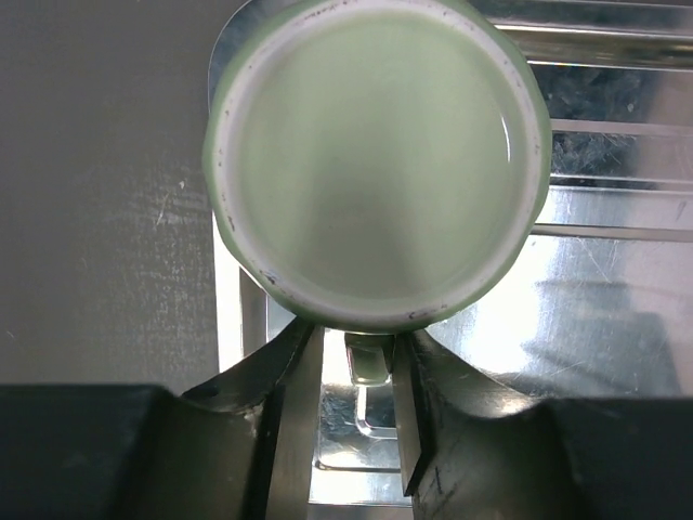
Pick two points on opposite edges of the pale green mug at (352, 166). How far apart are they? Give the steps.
Actual size ≈ 7.4 cm
Endpoints: (204, 166), (548, 166)
Size in the image = 548 − 204 = 344 px
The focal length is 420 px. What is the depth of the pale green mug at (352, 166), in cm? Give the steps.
Distance from the camera = focal length × actual size / size in the image = 420 × 7.4 / 344 = 9.0 cm
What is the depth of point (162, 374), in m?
0.203
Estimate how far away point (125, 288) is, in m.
0.191
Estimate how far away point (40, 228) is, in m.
0.183
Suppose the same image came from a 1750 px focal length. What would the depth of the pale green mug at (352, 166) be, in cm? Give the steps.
Distance from the camera = focal length × actual size / size in the image = 1750 × 7.4 / 344 = 37.6 cm
